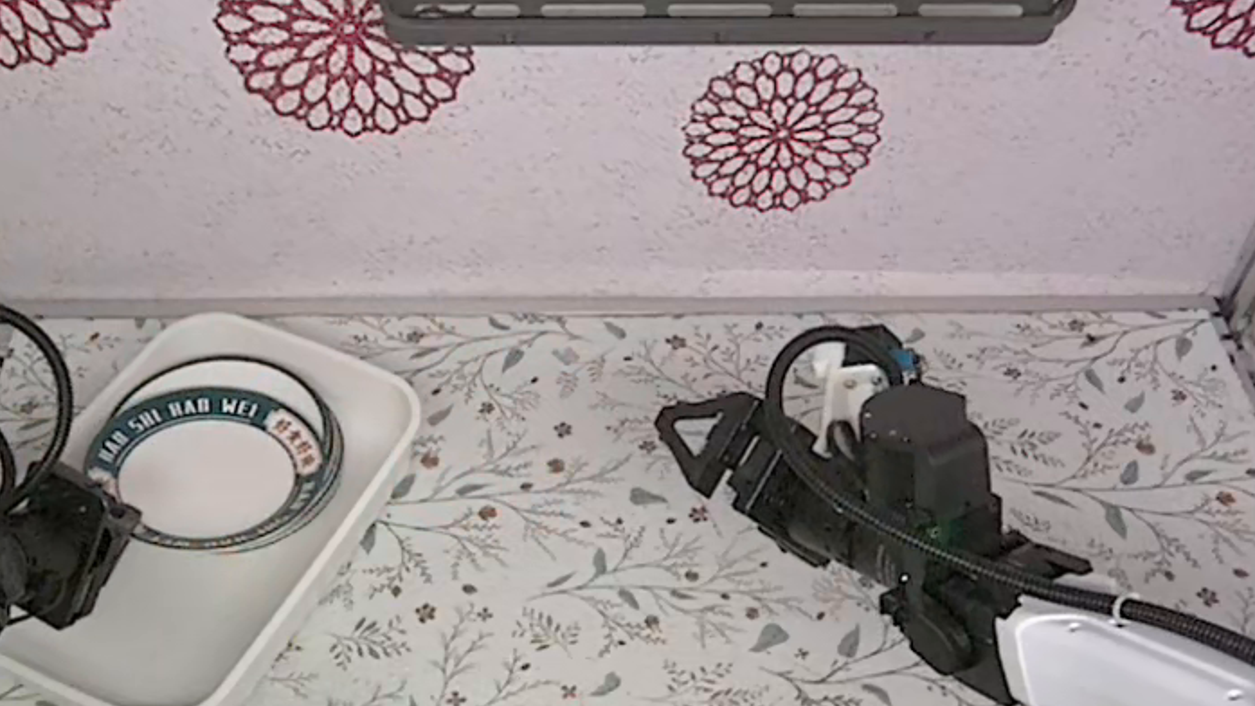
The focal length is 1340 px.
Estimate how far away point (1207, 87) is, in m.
1.124
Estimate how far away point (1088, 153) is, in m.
1.180
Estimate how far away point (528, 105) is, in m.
1.130
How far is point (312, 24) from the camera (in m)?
1.069
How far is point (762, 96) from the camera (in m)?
1.132
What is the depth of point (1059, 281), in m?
1.285
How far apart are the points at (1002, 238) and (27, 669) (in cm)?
91.0
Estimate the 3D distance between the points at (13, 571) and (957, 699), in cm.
65.7
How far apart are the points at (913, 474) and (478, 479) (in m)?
0.488
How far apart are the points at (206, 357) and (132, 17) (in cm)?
27.7
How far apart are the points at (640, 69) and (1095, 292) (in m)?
0.511
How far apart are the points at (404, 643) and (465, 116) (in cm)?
44.7
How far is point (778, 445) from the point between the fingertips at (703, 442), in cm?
11.1
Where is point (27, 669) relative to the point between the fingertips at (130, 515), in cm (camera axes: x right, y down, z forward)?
-4.7, 10.1, -7.5
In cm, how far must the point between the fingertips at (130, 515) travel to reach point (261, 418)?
14.1
